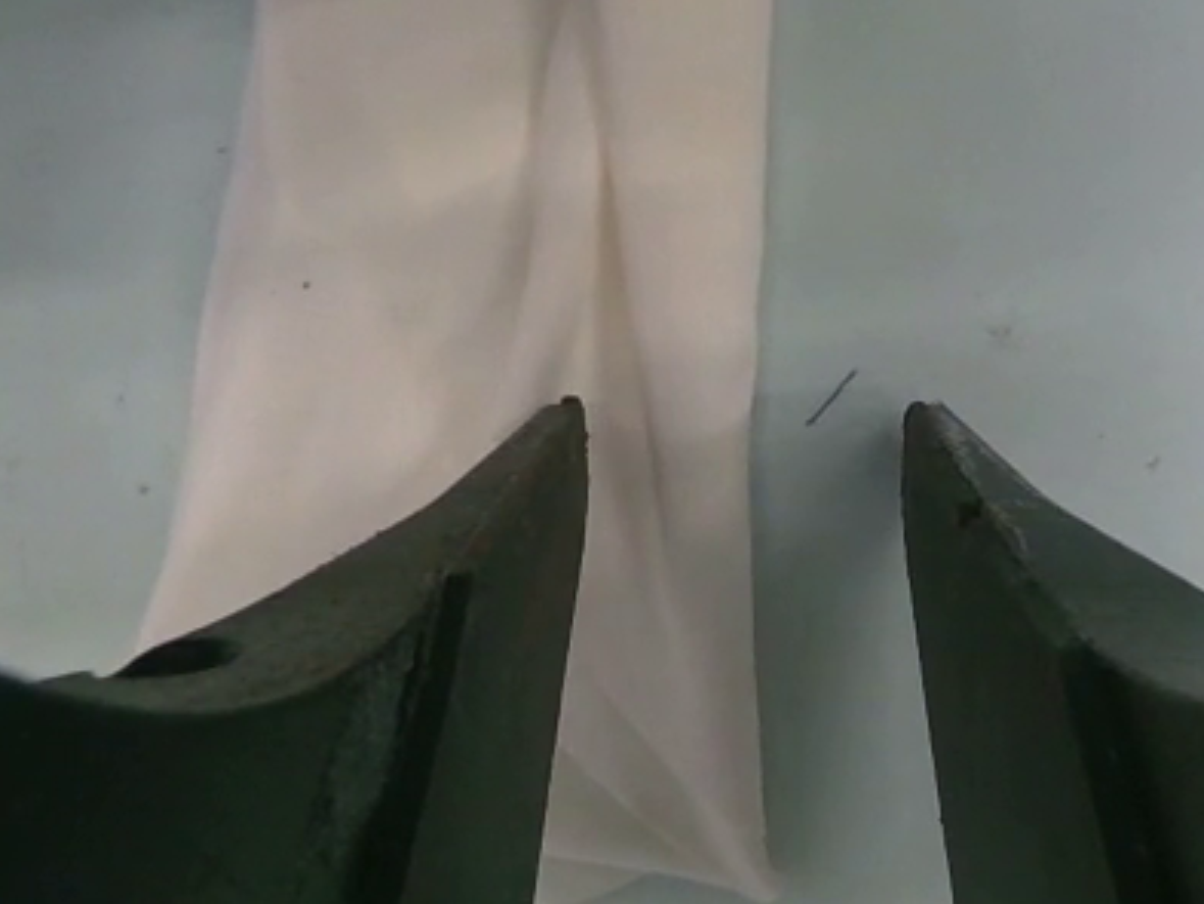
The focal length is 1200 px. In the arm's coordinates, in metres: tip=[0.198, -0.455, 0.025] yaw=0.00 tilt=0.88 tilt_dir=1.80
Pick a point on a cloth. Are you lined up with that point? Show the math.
Cloth: at (494, 194)
Going straight down, the gripper lands at: (750, 430)
Error right in the picture ≈ -0.030 m
Error up in the picture ≈ 0.031 m
Picture right, in the arm's axes = (cos(yaw), sin(yaw)) = (cos(0.00), sin(0.00)) = (1.000, 0.000)
Picture up, in the arm's axes = (-sin(yaw), cos(yaw)) = (0.000, 1.000)
Move = error right × picture right + error up × picture up = -0.030 × (1.000, 0.000) + 0.031 × (0.000, 1.000) = (-0.030, 0.031) m
Goal = tip + move = (0.198, -0.455) + (-0.030, 0.031) = (0.168, -0.424) m
Distance to move = √((-0.030)² + 0.031²) = 0.043 m
Lined up (within 0.02 m)? 0.043 ≥ 0.02, so no
